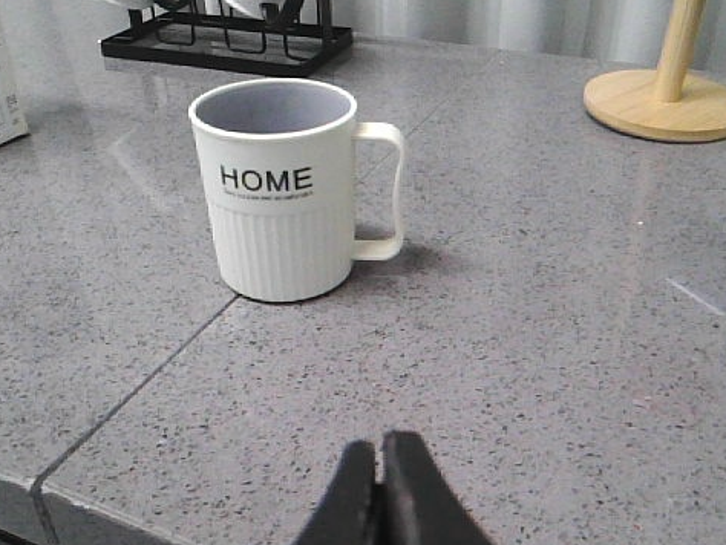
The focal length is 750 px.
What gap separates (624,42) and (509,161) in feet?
0.986

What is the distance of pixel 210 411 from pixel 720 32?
0.643 m

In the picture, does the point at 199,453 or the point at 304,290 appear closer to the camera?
the point at 199,453

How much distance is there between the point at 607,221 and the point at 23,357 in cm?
34.2

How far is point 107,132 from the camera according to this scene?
60.2 cm

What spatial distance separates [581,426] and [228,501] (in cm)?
15.0

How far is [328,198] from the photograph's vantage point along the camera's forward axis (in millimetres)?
373

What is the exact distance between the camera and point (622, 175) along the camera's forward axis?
52.7 centimetres

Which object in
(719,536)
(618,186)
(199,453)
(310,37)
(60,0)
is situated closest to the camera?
(719,536)

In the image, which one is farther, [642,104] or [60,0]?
[60,0]

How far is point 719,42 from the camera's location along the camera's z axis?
2.420ft

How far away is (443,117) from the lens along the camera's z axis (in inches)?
24.59

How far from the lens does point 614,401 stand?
0.335 m

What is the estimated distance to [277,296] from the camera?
397 millimetres

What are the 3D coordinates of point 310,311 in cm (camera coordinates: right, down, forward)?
(-2.8, 2.1, 39.5)

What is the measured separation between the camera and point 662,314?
0.390 metres

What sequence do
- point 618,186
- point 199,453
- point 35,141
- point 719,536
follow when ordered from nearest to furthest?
point 719,536 < point 199,453 < point 618,186 < point 35,141

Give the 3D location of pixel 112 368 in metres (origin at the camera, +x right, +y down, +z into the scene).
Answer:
(-0.119, 0.045, 0.359)

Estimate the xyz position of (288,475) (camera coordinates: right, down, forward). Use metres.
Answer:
(-0.030, 0.081, 0.302)

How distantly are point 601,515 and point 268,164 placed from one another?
0.206 meters

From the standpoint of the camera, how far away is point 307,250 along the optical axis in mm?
382

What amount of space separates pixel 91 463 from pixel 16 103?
37.2 centimetres

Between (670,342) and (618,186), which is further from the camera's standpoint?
(618,186)
